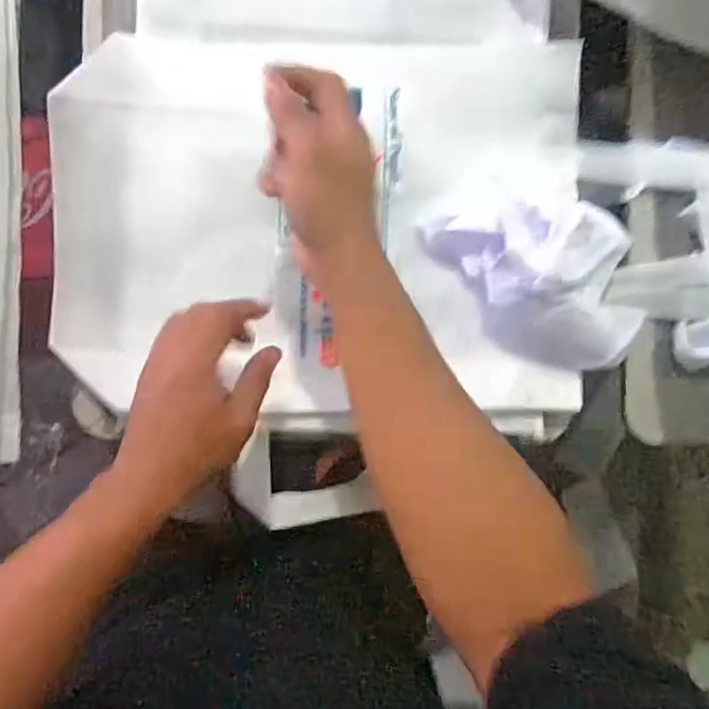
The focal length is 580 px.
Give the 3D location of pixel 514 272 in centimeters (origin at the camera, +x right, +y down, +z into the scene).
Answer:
(11.7, -6.1, 44.0)

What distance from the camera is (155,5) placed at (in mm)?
435

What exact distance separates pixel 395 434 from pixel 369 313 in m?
0.069

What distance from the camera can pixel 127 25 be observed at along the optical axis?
44.9 centimetres

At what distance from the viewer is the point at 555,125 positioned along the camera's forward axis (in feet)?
1.549

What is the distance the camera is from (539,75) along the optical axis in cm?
46.5

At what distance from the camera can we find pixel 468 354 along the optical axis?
1.583 ft

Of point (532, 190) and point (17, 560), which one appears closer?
point (17, 560)

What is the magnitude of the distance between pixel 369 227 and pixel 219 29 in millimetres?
262

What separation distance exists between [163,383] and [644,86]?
46.0 cm

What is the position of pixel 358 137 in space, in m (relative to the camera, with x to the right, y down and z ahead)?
(0.002, -0.121, 0.321)

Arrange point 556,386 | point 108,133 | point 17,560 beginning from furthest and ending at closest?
point 556,386 → point 108,133 → point 17,560

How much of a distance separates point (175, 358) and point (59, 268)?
0.149 m

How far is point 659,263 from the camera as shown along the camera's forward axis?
1.669ft

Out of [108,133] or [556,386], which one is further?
[556,386]

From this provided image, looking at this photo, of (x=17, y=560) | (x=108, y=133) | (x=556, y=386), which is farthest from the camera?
(x=556, y=386)

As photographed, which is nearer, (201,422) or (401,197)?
(201,422)

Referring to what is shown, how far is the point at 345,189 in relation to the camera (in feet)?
1.037

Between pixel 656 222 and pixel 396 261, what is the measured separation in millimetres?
223

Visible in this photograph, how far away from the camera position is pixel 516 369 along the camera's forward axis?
0.480 meters

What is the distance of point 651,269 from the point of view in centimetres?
51.0

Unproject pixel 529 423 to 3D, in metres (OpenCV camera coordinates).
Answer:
(0.140, 0.056, 0.487)

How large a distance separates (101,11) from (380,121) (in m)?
0.241
